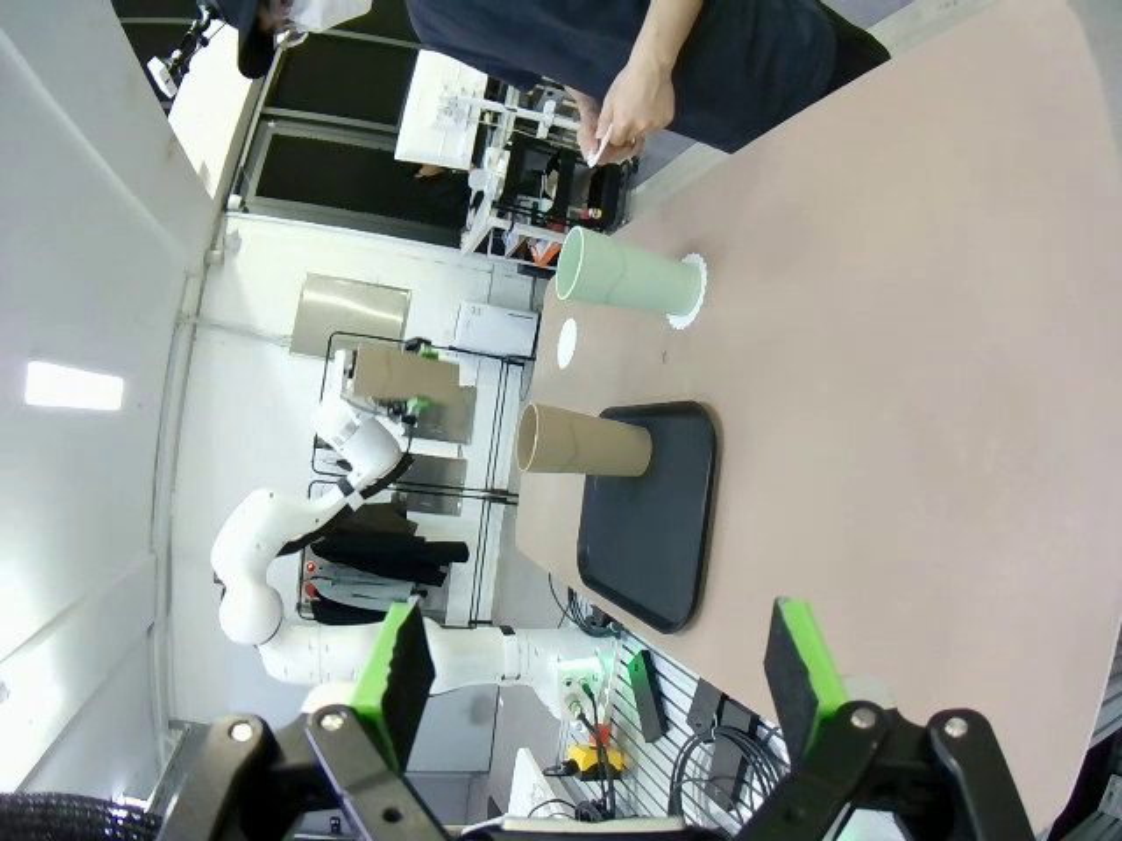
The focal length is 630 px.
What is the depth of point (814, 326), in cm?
53.0
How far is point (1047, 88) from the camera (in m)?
0.29
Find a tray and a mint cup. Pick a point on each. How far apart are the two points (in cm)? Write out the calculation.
Tray: pixel (653, 526), depth ~ 76.9 cm
Mint cup: pixel (624, 279), depth ~ 68.9 cm
Gap in the image plane ~ 29.1 cm
Depth gap = 76.9 - 68.9 = 8.0 cm
Total distance = sqrt(gap in the image plane**2 + depth gap**2) = sqrt(29.1**2 + 8.0**2) = 30.2 cm
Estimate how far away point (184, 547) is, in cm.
403.2
